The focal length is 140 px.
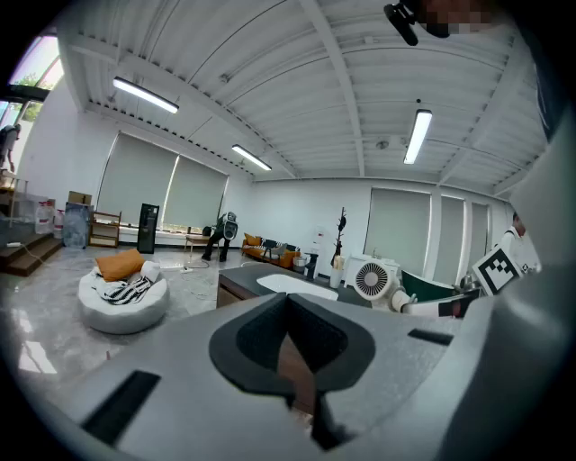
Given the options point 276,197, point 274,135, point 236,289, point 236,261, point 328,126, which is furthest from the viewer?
point 276,197

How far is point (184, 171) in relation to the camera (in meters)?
3.140

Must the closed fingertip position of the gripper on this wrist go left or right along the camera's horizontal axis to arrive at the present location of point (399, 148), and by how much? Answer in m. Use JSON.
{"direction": "right", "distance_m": 2.093}

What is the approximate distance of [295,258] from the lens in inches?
132.00

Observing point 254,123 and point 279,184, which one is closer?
point 254,123

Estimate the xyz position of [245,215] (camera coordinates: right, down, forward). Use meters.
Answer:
(-1.621, -0.507, 5.115)

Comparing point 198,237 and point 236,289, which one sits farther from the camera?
point 198,237

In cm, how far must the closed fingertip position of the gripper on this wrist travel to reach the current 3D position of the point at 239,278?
70.7

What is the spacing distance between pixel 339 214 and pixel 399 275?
6.780 ft

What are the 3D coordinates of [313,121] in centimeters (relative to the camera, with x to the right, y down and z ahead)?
(44.2, -179.1, 188.7)

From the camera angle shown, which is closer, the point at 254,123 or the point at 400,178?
the point at 254,123

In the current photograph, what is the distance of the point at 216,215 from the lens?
431.6 centimetres

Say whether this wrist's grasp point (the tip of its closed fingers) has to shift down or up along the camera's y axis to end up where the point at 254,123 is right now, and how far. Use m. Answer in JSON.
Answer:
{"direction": "up", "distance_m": 2.048}

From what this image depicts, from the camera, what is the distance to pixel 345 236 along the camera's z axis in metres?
3.296

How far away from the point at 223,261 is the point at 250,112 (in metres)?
3.265

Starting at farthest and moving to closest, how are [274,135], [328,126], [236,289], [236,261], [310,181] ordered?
[310,181]
[236,261]
[274,135]
[328,126]
[236,289]

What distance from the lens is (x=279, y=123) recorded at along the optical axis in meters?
2.094

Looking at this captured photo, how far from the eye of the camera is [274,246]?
4.213 m

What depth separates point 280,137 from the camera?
2.507 meters

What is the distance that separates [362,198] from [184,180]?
4906 mm

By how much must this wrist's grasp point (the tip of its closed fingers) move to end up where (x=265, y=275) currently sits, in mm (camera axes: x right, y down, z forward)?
(-147, 259, 751)

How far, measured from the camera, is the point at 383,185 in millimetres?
2926

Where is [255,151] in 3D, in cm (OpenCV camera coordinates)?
(-83.7, -202.6, 323.8)

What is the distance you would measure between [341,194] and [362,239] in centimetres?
130.8

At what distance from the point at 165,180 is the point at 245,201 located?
280.5 centimetres

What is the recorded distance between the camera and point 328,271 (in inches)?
133.39

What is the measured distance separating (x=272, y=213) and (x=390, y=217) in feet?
11.358
